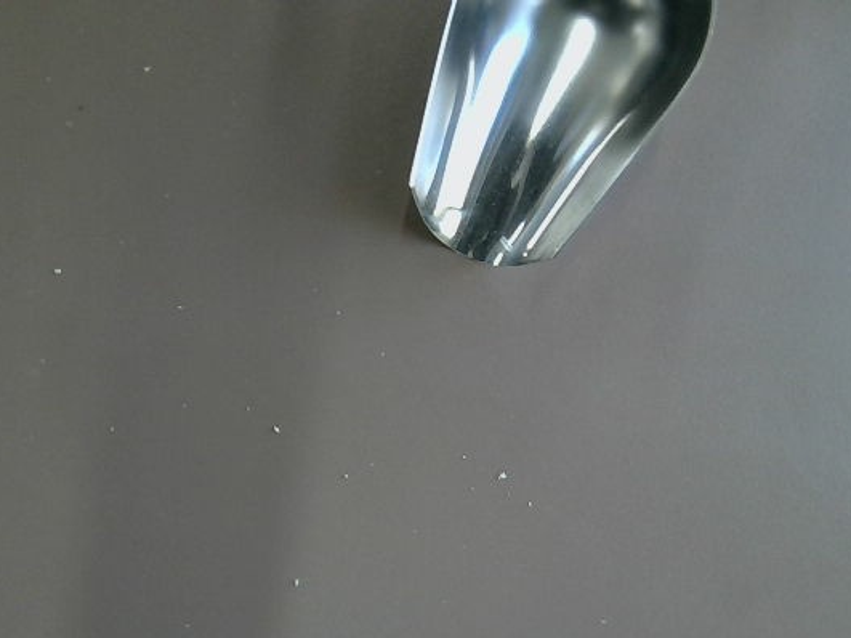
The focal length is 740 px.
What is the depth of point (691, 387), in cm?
33.1
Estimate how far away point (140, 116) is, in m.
0.323
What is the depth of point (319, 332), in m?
0.329
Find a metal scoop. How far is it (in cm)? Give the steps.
Location: (550, 88)
Opposite edges: (429, 91), (643, 142)
Size in pixels = √((643 - 429)² + (142 - 91)²) = 220 px
Physical size ≈ 8.8 cm
Depth = focal length · physical size / size in pixels = 740 · 8.8 / 220 = 29.6 cm
